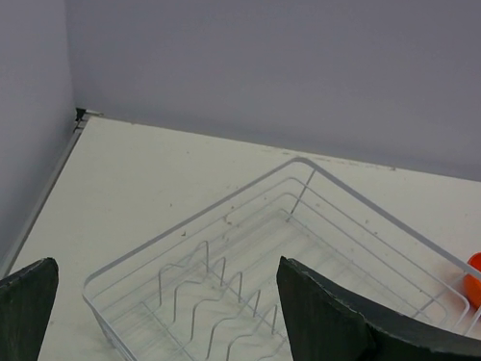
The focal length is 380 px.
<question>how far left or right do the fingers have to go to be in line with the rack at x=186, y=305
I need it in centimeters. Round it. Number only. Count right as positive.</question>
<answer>1</answer>
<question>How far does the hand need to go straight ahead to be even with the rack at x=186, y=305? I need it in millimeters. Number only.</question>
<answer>176</answer>
